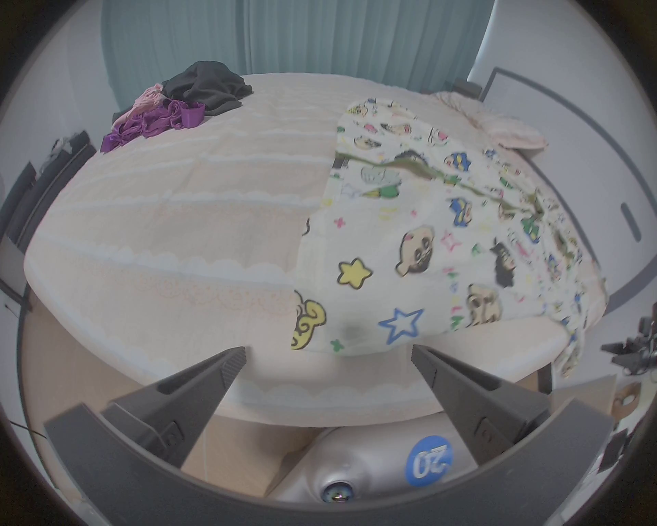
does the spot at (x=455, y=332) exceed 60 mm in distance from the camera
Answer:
Yes.
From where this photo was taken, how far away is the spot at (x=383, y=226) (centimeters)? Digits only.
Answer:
12.9
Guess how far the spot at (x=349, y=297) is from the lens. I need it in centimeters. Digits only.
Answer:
11.1
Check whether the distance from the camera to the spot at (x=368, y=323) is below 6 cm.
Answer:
No.
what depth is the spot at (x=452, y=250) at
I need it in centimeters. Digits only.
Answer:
13.4
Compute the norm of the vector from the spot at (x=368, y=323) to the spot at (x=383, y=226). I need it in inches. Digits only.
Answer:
2.8
